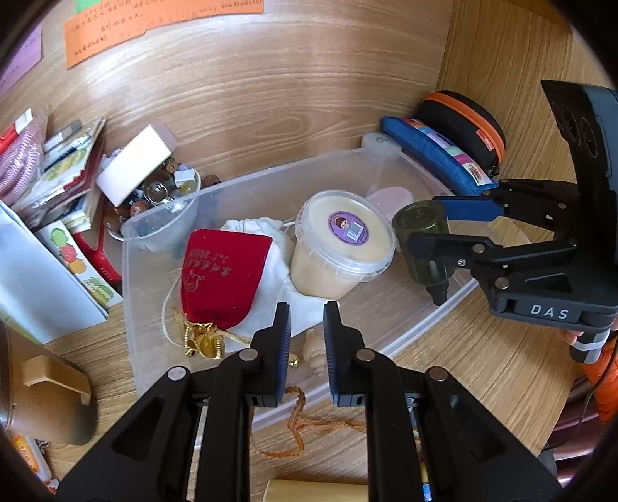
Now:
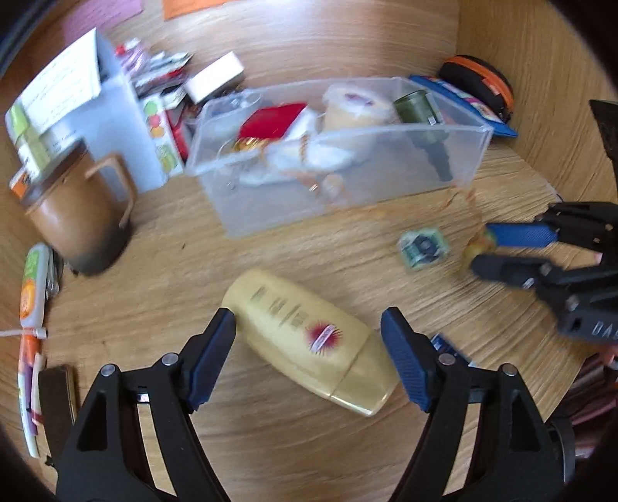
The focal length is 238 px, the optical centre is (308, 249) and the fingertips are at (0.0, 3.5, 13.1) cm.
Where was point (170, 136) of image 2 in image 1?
[94, 269]
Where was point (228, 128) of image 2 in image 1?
[164, 244]
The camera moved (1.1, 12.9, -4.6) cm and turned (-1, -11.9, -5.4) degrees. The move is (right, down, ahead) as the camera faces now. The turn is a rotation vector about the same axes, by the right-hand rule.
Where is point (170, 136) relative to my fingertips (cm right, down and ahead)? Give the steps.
Same point in image 1: (94, 269)
Lens distortion: too large to triangulate
Depth by eye: about 21.8 cm
Right of the camera: about -15.9 cm
Down from the camera: about -13.1 cm
Offset = (right, down, depth) - fingertips = (-15.9, -13.1, 21.8) - (0.0, 3.5, 13.1) = (-15.9, -16.6, 8.7) cm
Between the fingers? no
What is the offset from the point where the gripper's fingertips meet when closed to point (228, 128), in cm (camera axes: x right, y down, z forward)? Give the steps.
Same point in image 1: (164, 244)
Lens distortion: too large to triangulate
Depth by eye: about 24.9 cm
Right of the camera: about -9.7 cm
Down from the camera: about -14.6 cm
Offset = (right, down, depth) - fingertips = (-9.7, -14.6, 24.9) - (0.0, 3.5, 13.1) = (-9.7, -18.1, 11.8) cm
Between the fingers? no
